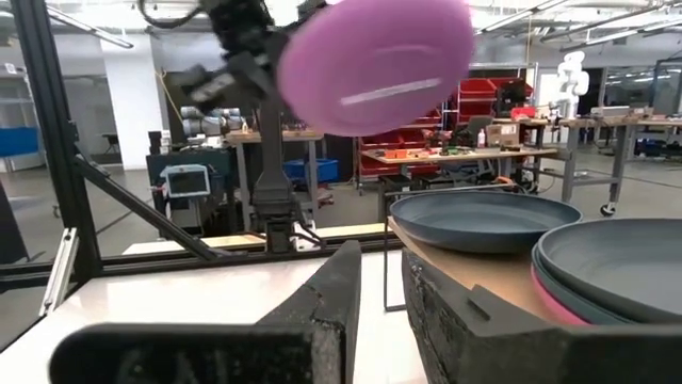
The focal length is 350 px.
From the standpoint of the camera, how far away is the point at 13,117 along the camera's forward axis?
3745 millimetres

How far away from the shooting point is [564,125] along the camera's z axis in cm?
299.8

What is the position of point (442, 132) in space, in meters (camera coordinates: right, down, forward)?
(0.986, -0.597, 3.381)

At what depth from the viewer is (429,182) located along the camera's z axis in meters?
3.08

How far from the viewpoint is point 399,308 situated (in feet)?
1.71

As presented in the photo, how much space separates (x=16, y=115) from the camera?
3.75 metres

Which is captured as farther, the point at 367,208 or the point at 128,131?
the point at 128,131

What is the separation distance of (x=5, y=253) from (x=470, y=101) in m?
4.19

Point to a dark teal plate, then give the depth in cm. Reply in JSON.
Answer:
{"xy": [485, 218], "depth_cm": 41.8}

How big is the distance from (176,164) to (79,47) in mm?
3667

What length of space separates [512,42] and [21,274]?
545.1cm

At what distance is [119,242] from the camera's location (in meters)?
3.08

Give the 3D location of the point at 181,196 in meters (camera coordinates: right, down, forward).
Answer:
(-1.195, 0.024, 2.552)

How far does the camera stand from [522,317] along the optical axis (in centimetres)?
6.1

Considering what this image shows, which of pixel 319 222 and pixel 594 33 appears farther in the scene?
pixel 594 33

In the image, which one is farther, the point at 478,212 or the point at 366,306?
the point at 366,306

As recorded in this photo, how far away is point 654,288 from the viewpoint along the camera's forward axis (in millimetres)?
239

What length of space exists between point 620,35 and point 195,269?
605.1cm
